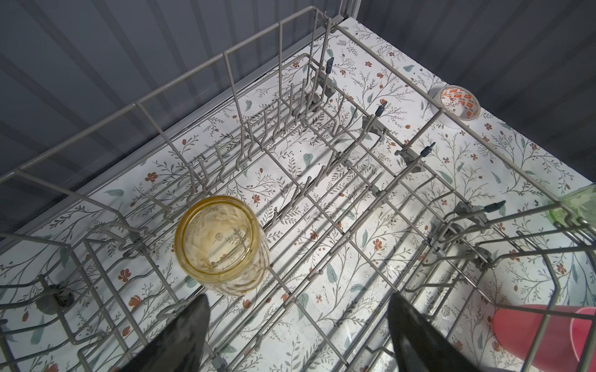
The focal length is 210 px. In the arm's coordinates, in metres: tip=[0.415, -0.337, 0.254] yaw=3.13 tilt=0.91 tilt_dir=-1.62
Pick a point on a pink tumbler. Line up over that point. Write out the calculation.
Pink tumbler: at (516, 324)
Where the gripper would land: (289, 296)
Error right in the picture ≈ 0.300 m
Error up in the picture ≈ -0.036 m
Picture right, in the arm's axes = (cos(yaw), sin(yaw)) = (cos(3.13), sin(3.13)) = (-1.000, 0.012)
Picture up, in the arm's axes = (-sin(yaw), cos(yaw)) = (-0.012, -1.000)
Move = error right × picture right + error up × picture up = 0.300 × (-1.000, 0.012) + (-0.036) × (-0.012, -1.000) = (-0.300, 0.040) m
Target = tip + move = (0.415, -0.337) + (-0.300, 0.040) = (0.115, -0.297) m
Distance to move = √((-0.300)² + 0.040²) = 0.303 m
Lined up already (within 0.02 m)? 0.303 ≥ 0.02, so no
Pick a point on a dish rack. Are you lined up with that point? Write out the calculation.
Dish rack: at (311, 117)
Where the gripper would land: (289, 296)
Error right in the picture ≈ 0.042 m
Error up in the picture ≈ 0.305 m
Picture right, in the arm's axes = (cos(yaw), sin(yaw)) = (cos(3.13), sin(3.13)) = (-1.000, 0.012)
Picture up, in the arm's axes = (-sin(yaw), cos(yaw)) = (-0.012, -1.000)
Move = error right × picture right + error up × picture up = 0.042 × (-1.000, 0.012) + 0.305 × (-0.012, -1.000) = (-0.046, -0.304) m
Target = tip + move = (0.415, -0.337) + (-0.046, -0.304) = (0.369, -0.641) m
Distance to move = √((-0.046)² + (-0.304)²) = 0.307 m
Lined up (within 0.02 m)? 0.307 ≥ 0.02, so no
